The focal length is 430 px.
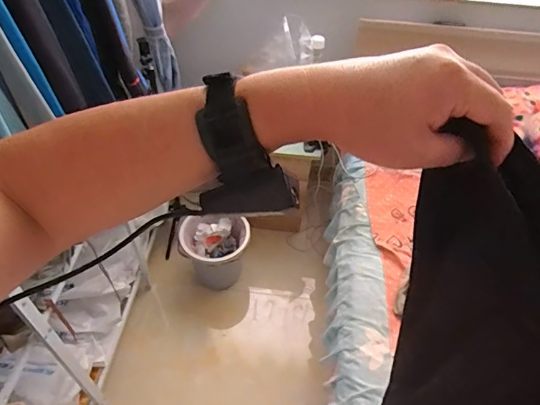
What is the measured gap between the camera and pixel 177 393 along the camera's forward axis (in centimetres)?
147.1

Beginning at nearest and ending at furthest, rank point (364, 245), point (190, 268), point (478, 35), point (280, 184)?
point (280, 184) → point (364, 245) → point (478, 35) → point (190, 268)

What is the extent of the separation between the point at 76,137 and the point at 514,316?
0.331 meters

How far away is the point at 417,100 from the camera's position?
25.9 centimetres

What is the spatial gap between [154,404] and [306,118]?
1431 millimetres

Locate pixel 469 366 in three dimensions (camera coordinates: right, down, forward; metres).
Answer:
(0.148, 0.122, 0.317)

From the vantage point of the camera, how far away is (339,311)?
4.146 ft

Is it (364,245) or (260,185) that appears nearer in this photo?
(260,185)

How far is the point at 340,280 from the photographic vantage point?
1.340 m

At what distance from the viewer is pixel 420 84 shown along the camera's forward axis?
0.256 m

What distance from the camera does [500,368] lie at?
1.002ft

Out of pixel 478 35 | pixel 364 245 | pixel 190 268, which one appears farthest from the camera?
pixel 190 268

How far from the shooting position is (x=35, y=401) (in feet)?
3.910

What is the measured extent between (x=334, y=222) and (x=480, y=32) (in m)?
0.856

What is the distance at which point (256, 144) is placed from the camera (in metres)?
0.295

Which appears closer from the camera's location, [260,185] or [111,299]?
[260,185]

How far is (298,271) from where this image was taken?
2462mm

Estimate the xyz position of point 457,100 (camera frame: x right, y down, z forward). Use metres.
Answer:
(0.112, -0.061, 0.256)

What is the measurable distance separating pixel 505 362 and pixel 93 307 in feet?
4.438

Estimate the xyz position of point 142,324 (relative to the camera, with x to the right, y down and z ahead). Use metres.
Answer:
(-0.492, 0.473, 1.659)

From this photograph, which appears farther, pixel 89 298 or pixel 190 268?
pixel 190 268

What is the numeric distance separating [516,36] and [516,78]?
14.6 cm

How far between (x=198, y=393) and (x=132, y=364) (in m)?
0.265
